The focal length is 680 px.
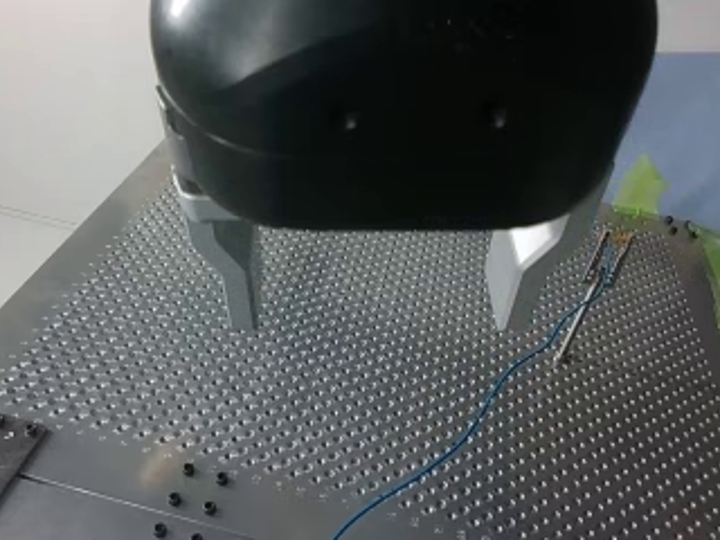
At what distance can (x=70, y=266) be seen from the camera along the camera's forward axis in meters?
0.770

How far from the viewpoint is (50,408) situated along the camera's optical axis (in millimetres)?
608

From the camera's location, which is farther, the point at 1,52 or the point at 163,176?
the point at 1,52

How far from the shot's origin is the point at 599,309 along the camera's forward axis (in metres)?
0.872

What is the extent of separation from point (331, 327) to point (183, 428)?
0.693 feet

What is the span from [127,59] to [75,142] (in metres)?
0.298

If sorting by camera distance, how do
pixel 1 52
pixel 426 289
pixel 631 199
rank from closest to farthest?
1. pixel 426 289
2. pixel 631 199
3. pixel 1 52

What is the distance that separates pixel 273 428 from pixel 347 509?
106 millimetres

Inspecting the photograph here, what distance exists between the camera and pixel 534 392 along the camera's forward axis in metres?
0.730

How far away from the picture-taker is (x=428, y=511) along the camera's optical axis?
1.930 ft

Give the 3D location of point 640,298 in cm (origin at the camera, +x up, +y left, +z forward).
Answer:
(-3.7, -36.2, 90.8)

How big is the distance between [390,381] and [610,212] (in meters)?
0.556

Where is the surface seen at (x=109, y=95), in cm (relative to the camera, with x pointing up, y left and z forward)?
(42.5, 61.1, 165.5)

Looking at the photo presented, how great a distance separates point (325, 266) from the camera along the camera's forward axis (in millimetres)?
847

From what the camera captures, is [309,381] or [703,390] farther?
[703,390]

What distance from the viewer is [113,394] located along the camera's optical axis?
63.3 cm

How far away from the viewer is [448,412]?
0.685 metres

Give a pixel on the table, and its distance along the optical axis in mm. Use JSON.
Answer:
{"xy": [120, 338], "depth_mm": 693}
